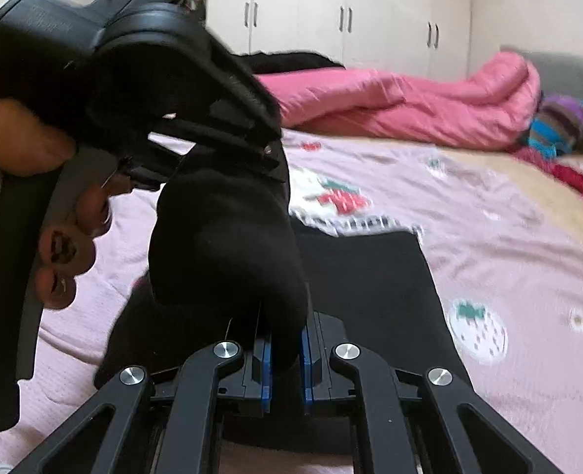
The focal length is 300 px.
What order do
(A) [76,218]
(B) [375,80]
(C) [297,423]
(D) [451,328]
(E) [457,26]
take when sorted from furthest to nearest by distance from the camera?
(E) [457,26] → (B) [375,80] → (D) [451,328] → (C) [297,423] → (A) [76,218]

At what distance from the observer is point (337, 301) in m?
0.20

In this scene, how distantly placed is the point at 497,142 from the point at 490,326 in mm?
996

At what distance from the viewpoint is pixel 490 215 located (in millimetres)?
407

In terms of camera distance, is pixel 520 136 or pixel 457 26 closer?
pixel 520 136

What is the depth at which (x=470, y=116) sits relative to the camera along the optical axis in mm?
898

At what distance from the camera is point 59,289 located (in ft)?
0.24

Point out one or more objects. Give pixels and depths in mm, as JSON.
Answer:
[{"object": "sheet", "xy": [535, 268], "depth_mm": 279}]

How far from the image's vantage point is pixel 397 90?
87.8cm

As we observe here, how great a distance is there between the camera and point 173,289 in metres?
0.10

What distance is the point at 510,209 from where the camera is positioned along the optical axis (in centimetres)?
43.7

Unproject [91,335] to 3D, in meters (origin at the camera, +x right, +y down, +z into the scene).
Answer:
(-0.158, 0.081, 0.193)

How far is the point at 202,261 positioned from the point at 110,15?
0.291ft

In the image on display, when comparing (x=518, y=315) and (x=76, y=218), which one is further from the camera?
(x=518, y=315)

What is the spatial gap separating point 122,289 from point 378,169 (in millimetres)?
487

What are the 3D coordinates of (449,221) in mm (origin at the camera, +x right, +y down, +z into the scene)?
(222, -18, 382)

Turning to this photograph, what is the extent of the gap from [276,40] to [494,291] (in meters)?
2.57

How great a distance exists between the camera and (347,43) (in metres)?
2.15
